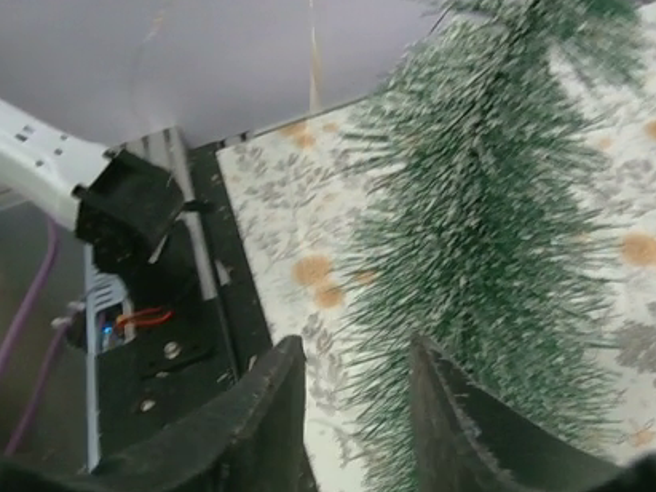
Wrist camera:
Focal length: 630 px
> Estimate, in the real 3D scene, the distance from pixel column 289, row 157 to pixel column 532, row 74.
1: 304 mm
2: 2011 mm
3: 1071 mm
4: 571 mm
4: 571 mm
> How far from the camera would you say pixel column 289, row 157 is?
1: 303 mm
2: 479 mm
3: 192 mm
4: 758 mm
4: 758 mm
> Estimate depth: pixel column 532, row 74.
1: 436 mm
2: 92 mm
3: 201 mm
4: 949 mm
3: 201 mm
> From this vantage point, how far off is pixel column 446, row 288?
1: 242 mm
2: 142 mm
1: 242 mm
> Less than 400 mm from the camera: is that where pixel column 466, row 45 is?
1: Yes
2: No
1: Yes
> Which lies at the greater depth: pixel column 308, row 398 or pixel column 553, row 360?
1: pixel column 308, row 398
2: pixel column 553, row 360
1: pixel column 308, row 398
